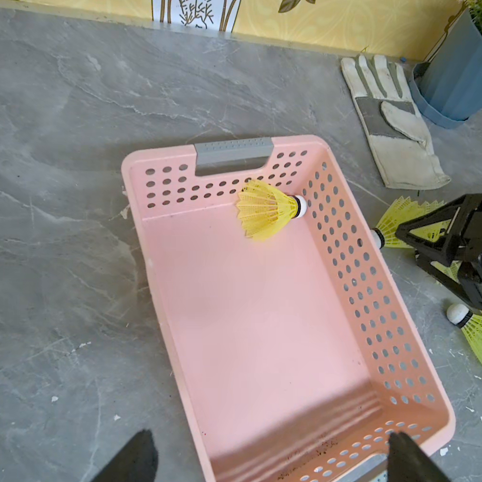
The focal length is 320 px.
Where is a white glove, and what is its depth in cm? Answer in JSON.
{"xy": [394, 126], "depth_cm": 51.7}
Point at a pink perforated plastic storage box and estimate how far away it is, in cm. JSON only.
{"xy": [303, 366], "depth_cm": 33.2}
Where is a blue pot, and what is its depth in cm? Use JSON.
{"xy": [467, 74], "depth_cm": 49.8}
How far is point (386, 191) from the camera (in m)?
0.469
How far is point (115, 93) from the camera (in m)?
0.377
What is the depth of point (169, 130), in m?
0.383
